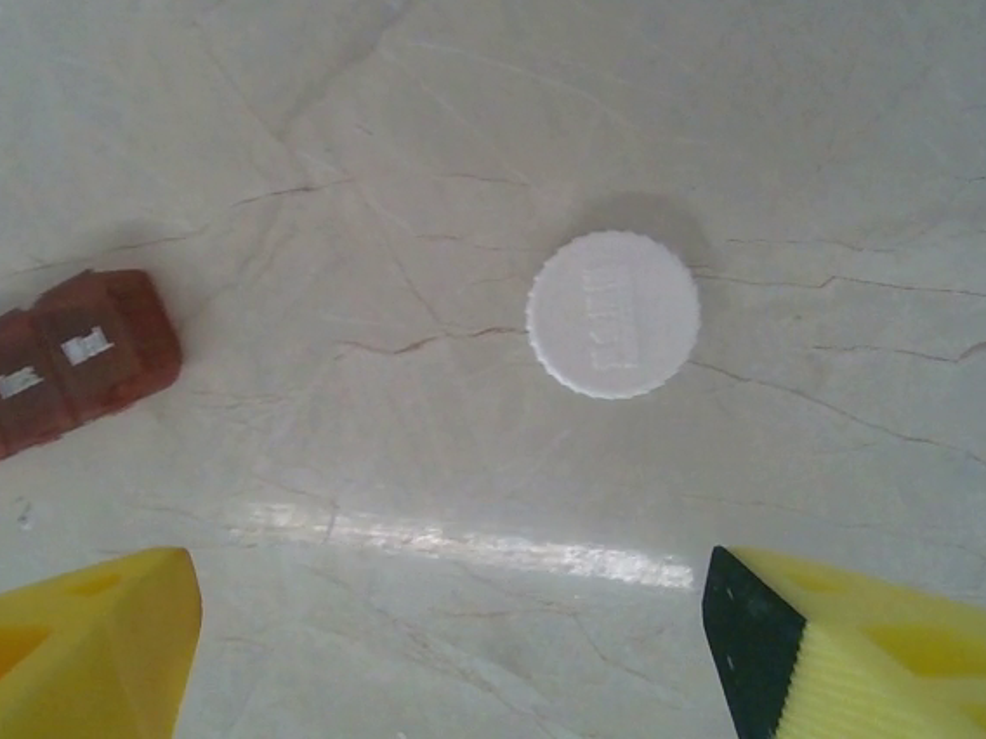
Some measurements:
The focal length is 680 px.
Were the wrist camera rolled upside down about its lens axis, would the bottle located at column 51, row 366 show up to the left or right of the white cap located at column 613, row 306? Right
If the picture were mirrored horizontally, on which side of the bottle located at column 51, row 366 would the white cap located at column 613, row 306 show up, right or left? Left
